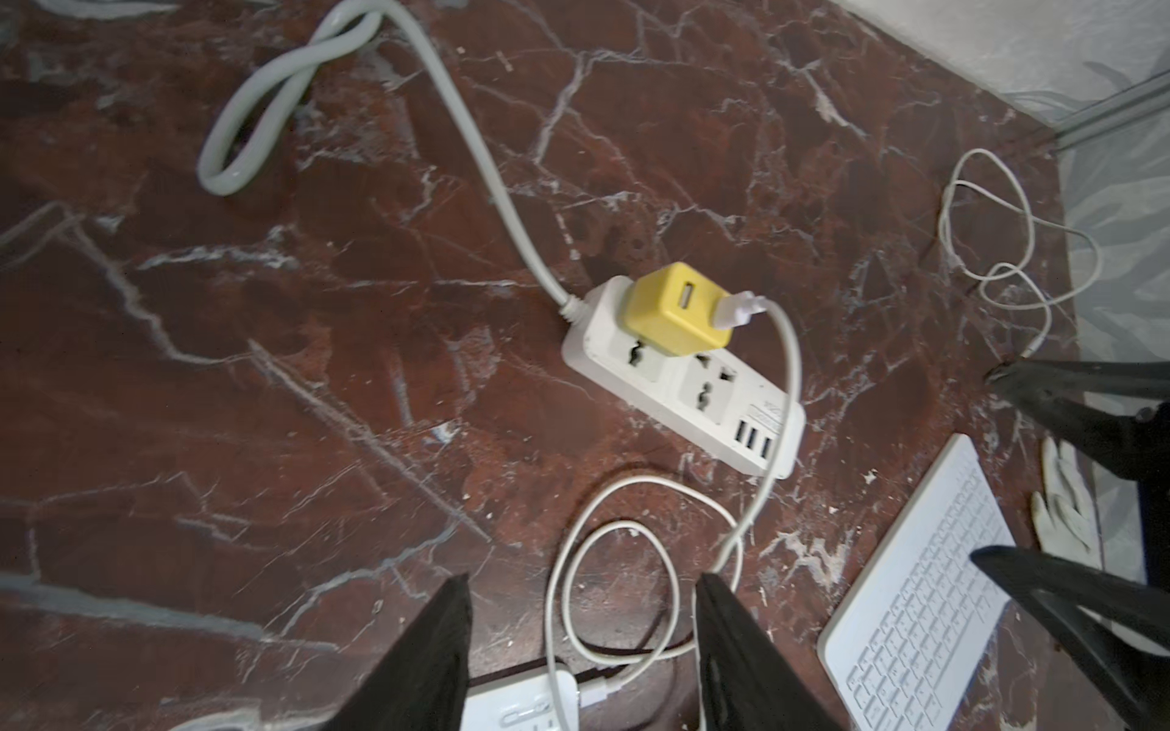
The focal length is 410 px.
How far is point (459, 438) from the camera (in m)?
0.211
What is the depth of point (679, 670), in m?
0.247
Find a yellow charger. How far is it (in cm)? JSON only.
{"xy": [672, 300], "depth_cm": 17.9}
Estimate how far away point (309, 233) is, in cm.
19.3
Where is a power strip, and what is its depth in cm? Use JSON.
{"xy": [704, 391], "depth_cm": 23.6}
